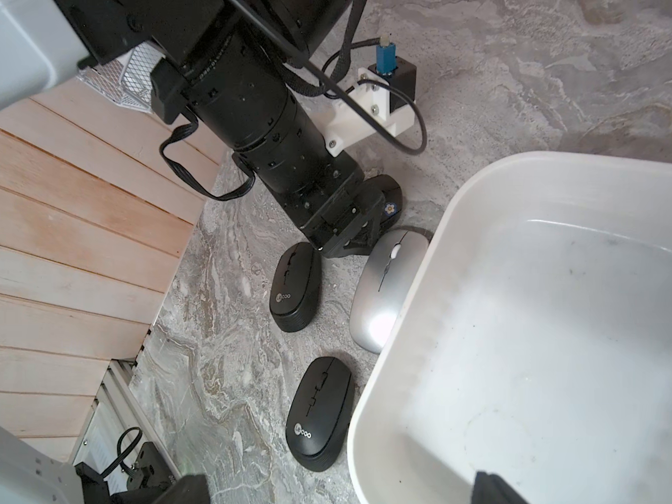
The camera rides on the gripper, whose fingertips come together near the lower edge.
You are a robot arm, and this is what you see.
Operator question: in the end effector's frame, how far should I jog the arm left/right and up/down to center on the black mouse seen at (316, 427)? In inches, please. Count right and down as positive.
[-1.0, 5.6]

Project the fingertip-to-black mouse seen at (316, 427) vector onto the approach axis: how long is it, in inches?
6.3

